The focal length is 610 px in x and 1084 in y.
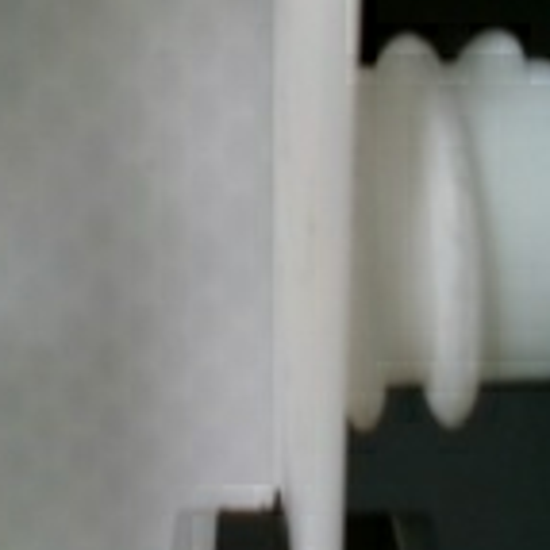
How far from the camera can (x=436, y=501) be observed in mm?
117

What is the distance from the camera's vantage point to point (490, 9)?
0.323 ft

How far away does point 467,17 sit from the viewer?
0.098 metres

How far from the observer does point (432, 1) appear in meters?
0.097

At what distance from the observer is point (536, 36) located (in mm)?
100

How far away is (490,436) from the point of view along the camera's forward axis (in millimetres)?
115

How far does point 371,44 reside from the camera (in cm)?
9.8
